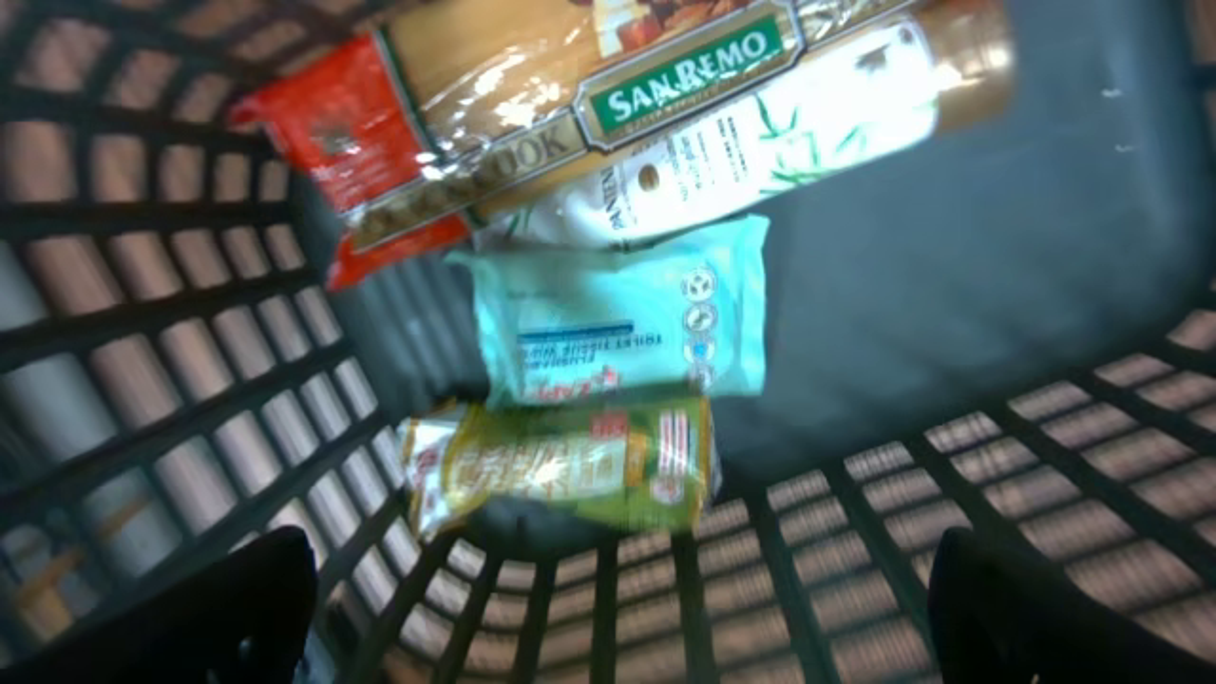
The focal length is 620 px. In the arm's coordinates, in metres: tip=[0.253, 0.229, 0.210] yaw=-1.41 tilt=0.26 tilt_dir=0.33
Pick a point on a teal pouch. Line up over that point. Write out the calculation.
Teal pouch: pixel (601, 322)
Going straight down, the gripper lands at: (626, 347)
Offset right in the image: about -0.010 m
Offset up in the image: about 0.011 m
Image right, in the arm's axes = (cos(yaw), sin(yaw)) = (cos(-1.41), sin(-1.41)) = (0.160, -0.987)
Image up, in the arm's axes = (-sin(yaw), cos(yaw)) = (0.987, 0.160)
Move = offset right * image right + offset up * image up = -0.010 * (0.160, -0.987) + 0.011 * (0.987, 0.160) = (0.009, 0.012) m
Goal = tip + move = (0.253, 0.229) + (0.009, 0.012) = (0.262, 0.241) m
Length of the move = sqrt(0.009^2 + 0.012^2) = 0.015 m
Lined up before moving (within 0.02 m)? 0.015 < 0.02, so yes
